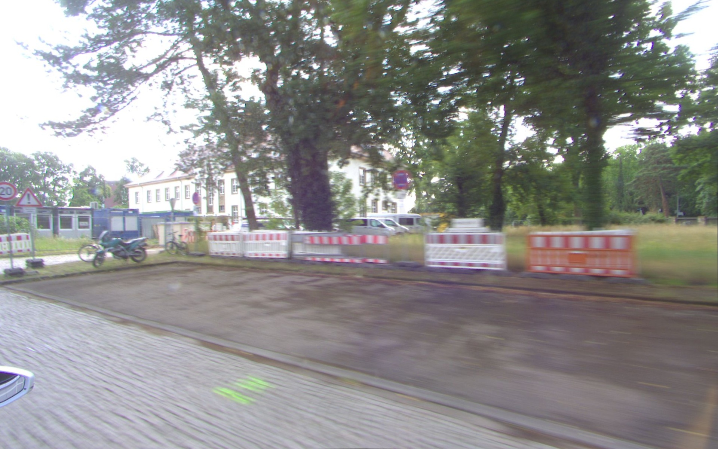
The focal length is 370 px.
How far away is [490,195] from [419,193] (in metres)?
8.88

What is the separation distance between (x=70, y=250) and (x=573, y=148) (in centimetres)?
3630

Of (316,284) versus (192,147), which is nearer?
(316,284)

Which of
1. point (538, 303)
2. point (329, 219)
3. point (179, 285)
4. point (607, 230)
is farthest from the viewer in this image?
point (329, 219)

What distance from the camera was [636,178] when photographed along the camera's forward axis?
79331 millimetres

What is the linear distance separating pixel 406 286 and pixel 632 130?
6798mm

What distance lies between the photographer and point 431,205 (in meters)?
29.7

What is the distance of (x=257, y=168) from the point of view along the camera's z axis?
759 inches

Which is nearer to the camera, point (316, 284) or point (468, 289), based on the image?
point (468, 289)

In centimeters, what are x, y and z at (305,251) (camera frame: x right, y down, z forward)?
(-197, 70, 1328)

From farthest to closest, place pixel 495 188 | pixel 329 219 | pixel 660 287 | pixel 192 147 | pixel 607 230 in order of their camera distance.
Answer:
pixel 495 188, pixel 192 147, pixel 329 219, pixel 607 230, pixel 660 287

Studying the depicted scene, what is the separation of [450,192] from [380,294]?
22175 millimetres

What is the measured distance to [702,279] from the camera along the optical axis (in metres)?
7.75

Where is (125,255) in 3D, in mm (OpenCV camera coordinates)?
(-9370, 928, 14736)

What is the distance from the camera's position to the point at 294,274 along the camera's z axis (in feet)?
36.6

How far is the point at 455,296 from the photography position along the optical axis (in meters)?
7.57

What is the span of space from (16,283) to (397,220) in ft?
91.4

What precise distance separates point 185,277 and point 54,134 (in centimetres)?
1090

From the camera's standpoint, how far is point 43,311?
7.18m

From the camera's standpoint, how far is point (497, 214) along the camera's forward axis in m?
32.7

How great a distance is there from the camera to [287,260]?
45.7 ft

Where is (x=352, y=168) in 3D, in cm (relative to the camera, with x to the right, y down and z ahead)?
(-84, -711, 4307)
